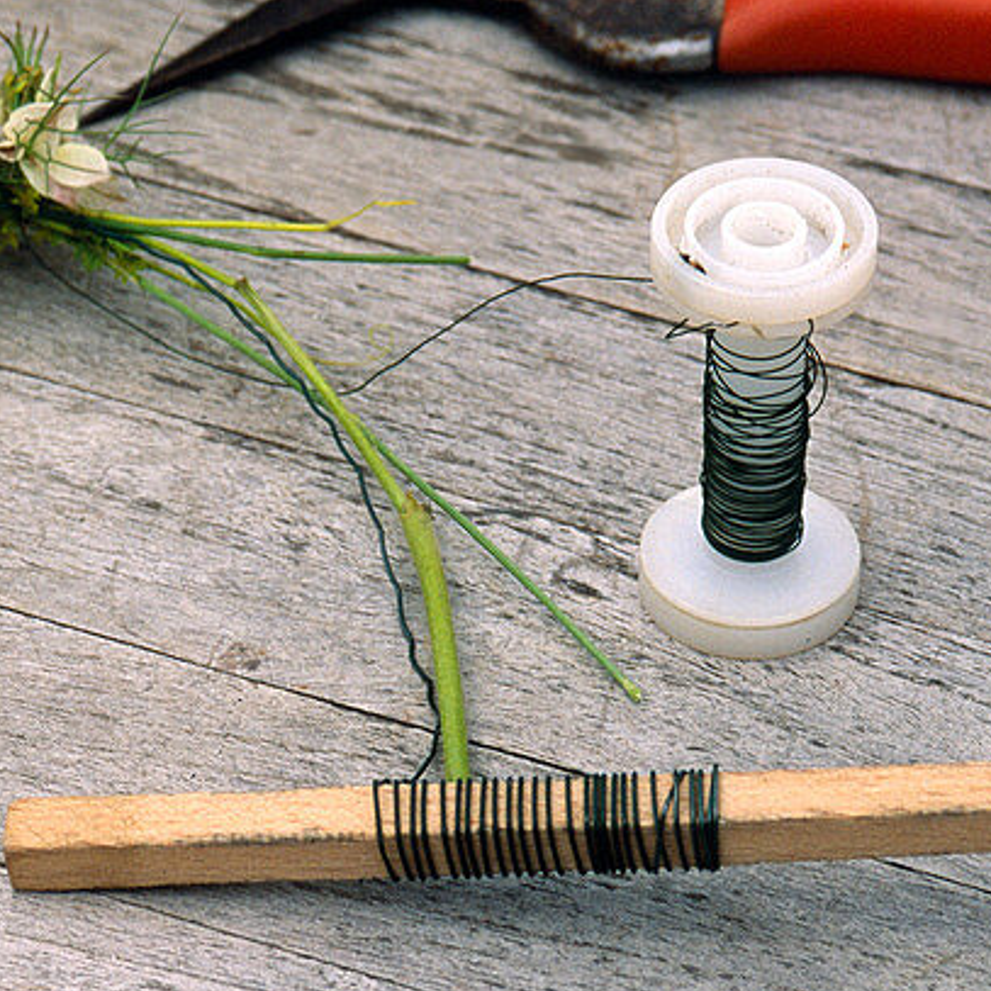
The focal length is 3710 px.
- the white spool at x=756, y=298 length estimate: 6.3 cm
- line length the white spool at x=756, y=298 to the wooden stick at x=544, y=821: 7.0 cm
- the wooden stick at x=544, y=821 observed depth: 46.7 cm
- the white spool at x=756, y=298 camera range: 45.7 cm
